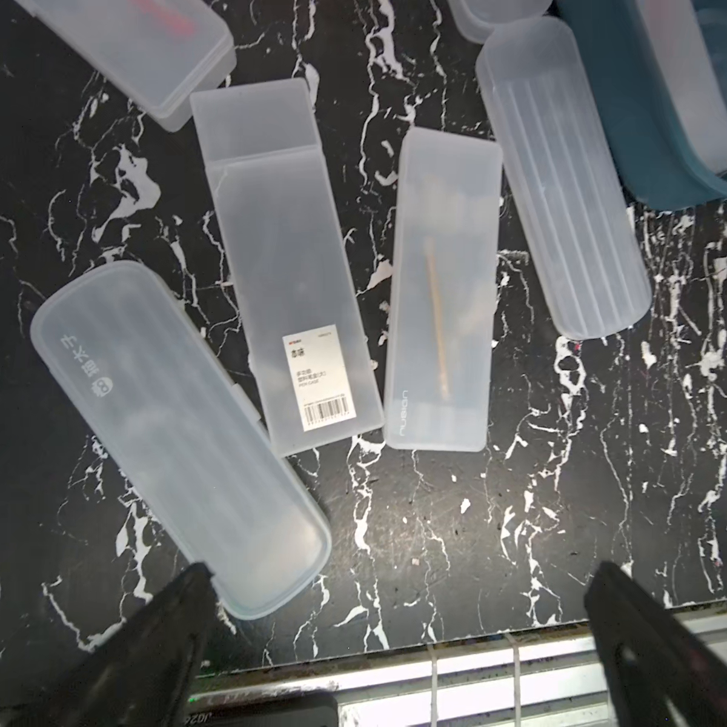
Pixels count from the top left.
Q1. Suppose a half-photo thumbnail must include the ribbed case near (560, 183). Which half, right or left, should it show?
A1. Right

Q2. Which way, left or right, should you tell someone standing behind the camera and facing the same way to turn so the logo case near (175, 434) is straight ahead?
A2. Left

